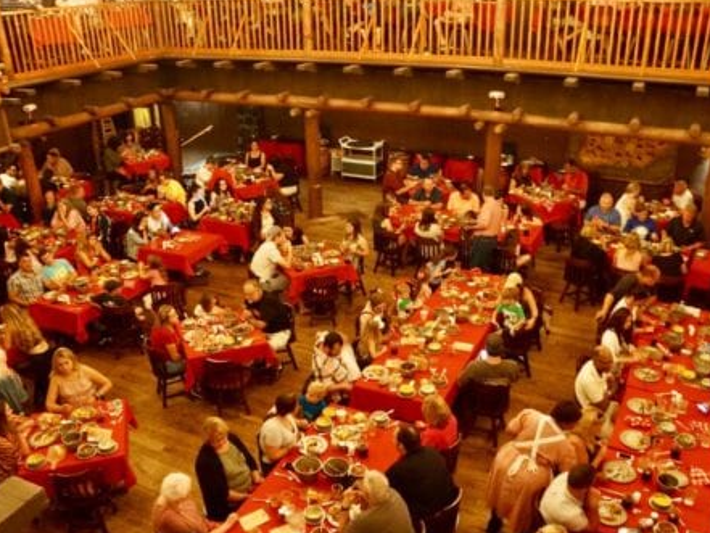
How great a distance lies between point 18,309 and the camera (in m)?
8.52

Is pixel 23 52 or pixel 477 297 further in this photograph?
pixel 23 52

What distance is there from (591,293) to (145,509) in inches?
297

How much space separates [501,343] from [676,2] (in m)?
6.89

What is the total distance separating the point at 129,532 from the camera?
23.5ft

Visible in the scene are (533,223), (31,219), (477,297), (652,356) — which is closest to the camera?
(652,356)

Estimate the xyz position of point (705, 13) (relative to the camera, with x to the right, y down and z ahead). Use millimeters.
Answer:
(5435, -3912, 11029)

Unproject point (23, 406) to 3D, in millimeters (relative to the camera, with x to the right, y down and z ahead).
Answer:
(-3750, 1585, 8060)

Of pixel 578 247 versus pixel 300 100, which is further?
pixel 300 100

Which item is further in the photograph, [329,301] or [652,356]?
[329,301]

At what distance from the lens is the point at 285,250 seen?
35.8ft

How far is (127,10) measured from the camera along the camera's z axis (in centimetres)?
1493

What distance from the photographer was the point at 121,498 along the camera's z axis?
7649 millimetres

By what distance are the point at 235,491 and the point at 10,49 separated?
9957mm

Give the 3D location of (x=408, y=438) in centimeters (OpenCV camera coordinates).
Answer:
(44, 141, 580)

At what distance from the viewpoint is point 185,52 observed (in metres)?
15.6

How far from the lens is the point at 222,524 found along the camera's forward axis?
5898 mm

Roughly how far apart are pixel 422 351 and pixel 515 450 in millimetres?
2393

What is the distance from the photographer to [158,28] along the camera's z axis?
51.0 feet

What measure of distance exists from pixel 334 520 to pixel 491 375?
2.58 metres

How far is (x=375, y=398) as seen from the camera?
24.7 ft

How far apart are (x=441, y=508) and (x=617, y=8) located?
9.11 m

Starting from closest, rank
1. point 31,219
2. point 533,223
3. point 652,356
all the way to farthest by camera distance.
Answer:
point 652,356
point 533,223
point 31,219
